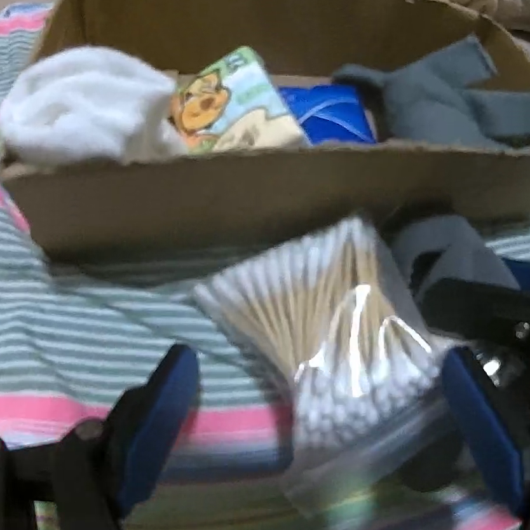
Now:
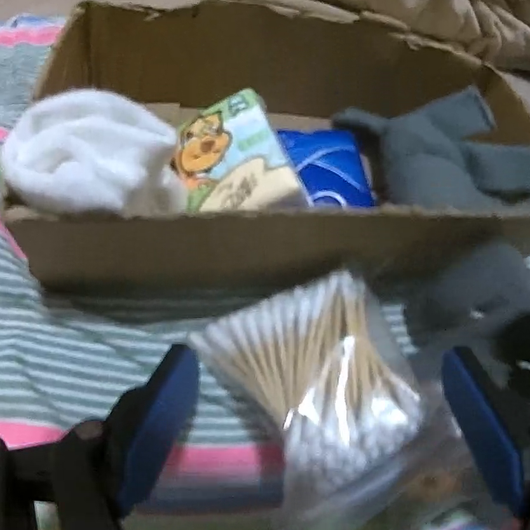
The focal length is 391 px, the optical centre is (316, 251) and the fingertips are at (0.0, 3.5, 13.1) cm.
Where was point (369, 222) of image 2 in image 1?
[375, 158]
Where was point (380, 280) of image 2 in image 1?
[391, 229]
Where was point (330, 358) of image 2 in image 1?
[340, 308]
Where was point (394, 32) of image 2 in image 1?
out of view
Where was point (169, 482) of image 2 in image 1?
[179, 449]
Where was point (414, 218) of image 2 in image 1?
[420, 153]
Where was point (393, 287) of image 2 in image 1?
[404, 235]
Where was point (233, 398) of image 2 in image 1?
[243, 356]
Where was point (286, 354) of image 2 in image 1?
[295, 305]
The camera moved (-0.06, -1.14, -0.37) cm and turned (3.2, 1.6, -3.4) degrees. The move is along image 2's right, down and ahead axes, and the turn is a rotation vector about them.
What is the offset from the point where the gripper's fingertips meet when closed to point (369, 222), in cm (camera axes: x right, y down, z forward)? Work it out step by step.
Same point in image 1: (375, 158)
Lens distortion: small
Without the rotation = (375, 158) rotated by (-3.2, -1.6, 3.4) degrees = (368, 184)
Disparity in y = 184 - 222 = -38 px
Pixels from centre = 184 - 251 = -67 px
Depth = (focal length * move down - pixels from centre * move ahead) / disparity = (391 * (-1.14) - (-67) * (-0.37)) / (-38) = (-445.74 - 24.79) / (-38) = -470.53 / (-38) = 12.4 cm
Right of the camera = (x - centre x) * depth / focal length = (369 - 316) * 12.4 / 391 = 1.7 cm
Down from the camera = (y - centre y) * depth / focal length = (222 - 251) * 12.4 / 391 = -0.9 cm
From the fingertips = (right, down, depth) - fingertips = (1.7, -0.9, 12.4) - (0.0, 3.5, 13.1) = (1.7, -4.4, -0.7) cm
Is that point where the fingertips would close? no
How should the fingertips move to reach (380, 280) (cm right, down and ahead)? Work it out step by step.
Same point in image 1: (391, 229)
Lens distortion: small
Without the rotation = (391, 229) rotated by (-3.2, -1.6, 3.4) degrees = (380, 255)
Disparity in y = 255 - 280 = -25 px
Pixels from centre = 255 - 251 = 4 px
Depth = (focal length * move down - pixels from centre * move ahead) / disparity = (391 * (-1.14) - 4 * (-0.37)) / (-25) = (-445.74 - (-1.48)) / (-25) = -444.26 / (-25) = 17.8 cm
Right of the camera = (x - centre x) * depth / focal length = (380 - 316) * 17.8 / 391 = 2.9 cm
Down from the camera = (y - centre y) * depth / focal length = (280 - 251) * 17.8 / 391 = 1.3 cm
From the fingertips = (right, down, depth) - fingertips = (2.9, 1.3, 17.8) - (0.0, 3.5, 13.1) = (2.9, -2.2, 4.7) cm
Is that point where the fingertips would close? no
